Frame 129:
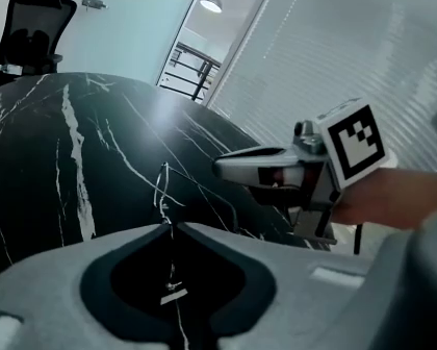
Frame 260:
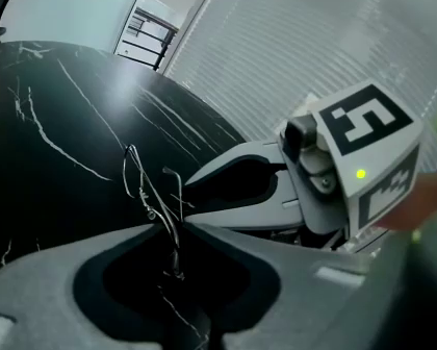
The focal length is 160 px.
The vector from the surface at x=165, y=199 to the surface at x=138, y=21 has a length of 2175 millimetres.
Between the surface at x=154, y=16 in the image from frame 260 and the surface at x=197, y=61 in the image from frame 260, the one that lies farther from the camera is the surface at x=154, y=16 in the image from frame 260.
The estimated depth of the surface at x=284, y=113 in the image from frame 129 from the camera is 603 millimetres.
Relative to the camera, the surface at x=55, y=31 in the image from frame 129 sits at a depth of 384 millimetres.
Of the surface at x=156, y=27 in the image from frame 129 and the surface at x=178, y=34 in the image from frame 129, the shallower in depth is the surface at x=156, y=27 in the image from frame 129.
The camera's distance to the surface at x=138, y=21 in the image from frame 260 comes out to 1126 millimetres.
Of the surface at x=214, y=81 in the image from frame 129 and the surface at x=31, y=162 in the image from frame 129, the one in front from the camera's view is the surface at x=31, y=162 in the image from frame 129.
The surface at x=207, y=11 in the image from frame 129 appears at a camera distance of 1688 millimetres.
